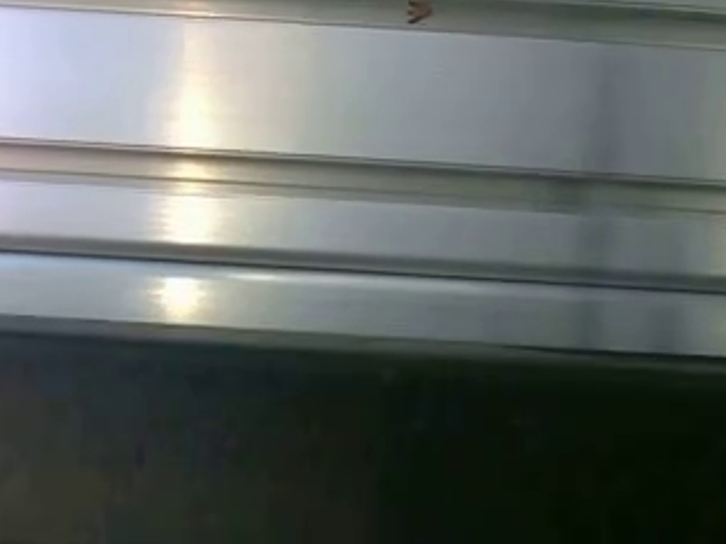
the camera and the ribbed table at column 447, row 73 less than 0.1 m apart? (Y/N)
N
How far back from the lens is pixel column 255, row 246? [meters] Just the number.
0.22
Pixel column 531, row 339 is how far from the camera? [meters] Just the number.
0.21
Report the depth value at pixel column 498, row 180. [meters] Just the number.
0.22
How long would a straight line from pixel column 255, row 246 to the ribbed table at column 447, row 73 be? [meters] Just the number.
0.06
